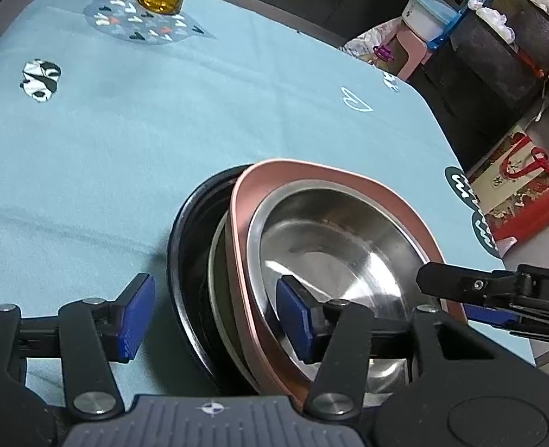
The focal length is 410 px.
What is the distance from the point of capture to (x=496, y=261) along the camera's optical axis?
1.499ft

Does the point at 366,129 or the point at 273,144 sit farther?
the point at 366,129

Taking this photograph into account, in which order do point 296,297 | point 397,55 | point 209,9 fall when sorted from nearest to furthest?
point 296,297 < point 209,9 < point 397,55

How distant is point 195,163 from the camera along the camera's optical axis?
11.85 inches

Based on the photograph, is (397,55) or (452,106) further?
(397,55)

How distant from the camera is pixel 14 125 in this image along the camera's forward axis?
23.6 centimetres

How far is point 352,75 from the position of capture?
0.55 meters

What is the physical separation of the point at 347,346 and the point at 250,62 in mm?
405

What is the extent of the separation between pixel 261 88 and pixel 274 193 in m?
0.25

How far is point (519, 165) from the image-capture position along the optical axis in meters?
1.09

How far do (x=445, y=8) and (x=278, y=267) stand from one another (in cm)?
141.4

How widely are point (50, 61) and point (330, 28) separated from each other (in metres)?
1.81

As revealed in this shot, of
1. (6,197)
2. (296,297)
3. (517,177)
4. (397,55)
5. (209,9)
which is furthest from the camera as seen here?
(397,55)

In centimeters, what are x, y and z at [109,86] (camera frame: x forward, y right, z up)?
(30.5, -13.5, 11.4)

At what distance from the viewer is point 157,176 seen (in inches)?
10.86

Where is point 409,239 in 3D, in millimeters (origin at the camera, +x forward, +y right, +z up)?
(229, 79, -10)

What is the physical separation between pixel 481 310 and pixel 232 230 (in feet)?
0.46

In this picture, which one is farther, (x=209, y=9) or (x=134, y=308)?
(x=209, y=9)

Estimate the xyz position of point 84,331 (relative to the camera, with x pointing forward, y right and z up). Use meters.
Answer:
(0.082, -0.042, -0.025)

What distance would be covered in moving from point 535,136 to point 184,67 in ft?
4.05

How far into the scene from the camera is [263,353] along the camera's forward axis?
14.1 cm

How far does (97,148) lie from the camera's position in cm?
26.3

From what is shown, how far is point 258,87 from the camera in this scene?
409mm
